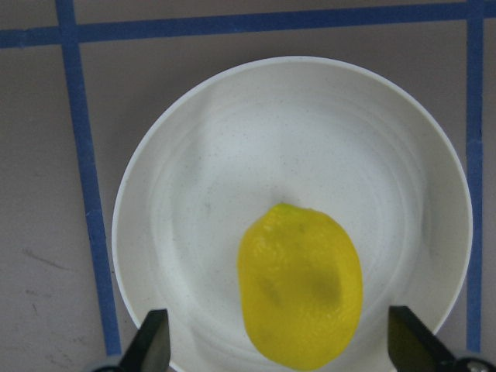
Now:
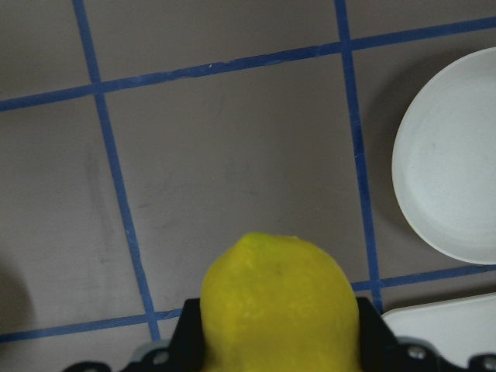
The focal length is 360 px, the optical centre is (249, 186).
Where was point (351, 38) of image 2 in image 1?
[77, 22]
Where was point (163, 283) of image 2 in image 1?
out of view
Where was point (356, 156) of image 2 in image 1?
[90, 212]
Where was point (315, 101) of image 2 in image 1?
[19, 119]
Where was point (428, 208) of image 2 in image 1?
[200, 304]
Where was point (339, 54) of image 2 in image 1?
[59, 47]
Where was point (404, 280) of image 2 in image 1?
out of view
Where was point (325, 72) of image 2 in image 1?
[36, 74]
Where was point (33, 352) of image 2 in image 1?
out of view
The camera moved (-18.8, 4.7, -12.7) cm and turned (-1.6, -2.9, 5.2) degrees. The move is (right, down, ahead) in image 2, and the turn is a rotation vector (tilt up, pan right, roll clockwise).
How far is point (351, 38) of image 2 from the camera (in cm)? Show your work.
Same point in image 1: (77, 22)
Lens distortion: small
Without the rotation = (77, 22) rotated by (1.6, 2.9, -5.2) degrees = (83, 29)
Disparity in x = 83 - 351 = -268 px
Pixels from centre = 83 - 249 = -166 px
Depth = (focal length · move right - pixels from centre · move ahead) / disparity = (360 · (-18.8) - (-166) · (-12.7)) / (-268) = (-6768 - 2108.2) / (-268) = -8876.2 / (-268) = 33.1 cm
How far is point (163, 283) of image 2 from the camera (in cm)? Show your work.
Same point in image 1: out of view, so can't triangulate
Estimated depth ≈ 37.6 cm
